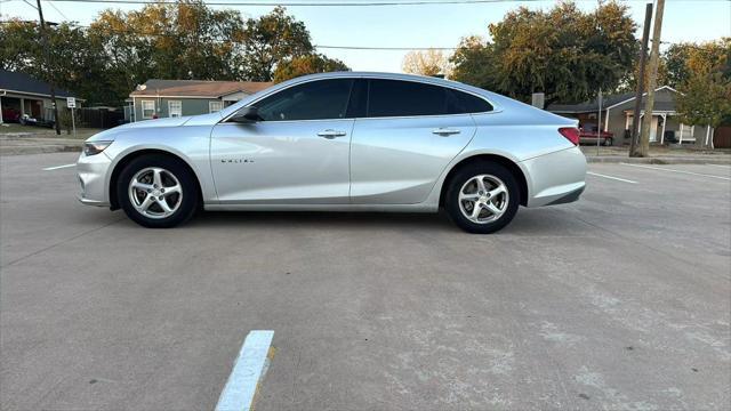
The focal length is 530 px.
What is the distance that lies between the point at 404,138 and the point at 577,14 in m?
32.1

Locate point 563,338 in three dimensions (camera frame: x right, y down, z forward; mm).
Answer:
(1173, 787, 3148)

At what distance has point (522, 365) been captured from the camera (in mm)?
2814

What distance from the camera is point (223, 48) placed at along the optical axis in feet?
201

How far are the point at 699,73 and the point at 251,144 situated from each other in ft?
108

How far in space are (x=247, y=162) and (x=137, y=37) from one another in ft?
199

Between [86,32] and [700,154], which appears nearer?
[700,154]

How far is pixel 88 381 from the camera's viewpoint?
8.43 ft

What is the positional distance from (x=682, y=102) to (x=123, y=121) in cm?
4704

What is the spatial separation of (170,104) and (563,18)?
3177cm

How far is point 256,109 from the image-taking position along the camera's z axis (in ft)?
17.9

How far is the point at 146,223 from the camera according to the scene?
219 inches

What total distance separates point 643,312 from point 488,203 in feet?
7.27

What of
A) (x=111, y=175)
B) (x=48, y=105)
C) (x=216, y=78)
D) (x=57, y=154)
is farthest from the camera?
(x=216, y=78)

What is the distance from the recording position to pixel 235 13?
206 ft

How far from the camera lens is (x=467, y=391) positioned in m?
2.55

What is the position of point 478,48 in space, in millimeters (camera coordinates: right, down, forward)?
(8472, -11826, 40062)

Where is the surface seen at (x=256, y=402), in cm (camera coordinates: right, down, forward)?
(-50, 90, 242)

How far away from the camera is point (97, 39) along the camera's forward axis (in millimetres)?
54562

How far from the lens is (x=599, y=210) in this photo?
24.5 feet

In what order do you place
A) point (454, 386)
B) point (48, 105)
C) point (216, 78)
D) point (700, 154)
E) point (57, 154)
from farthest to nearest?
point (216, 78) → point (48, 105) → point (700, 154) → point (57, 154) → point (454, 386)

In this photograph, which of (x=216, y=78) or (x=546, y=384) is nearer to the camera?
(x=546, y=384)

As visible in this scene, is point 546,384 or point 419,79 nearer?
point 546,384
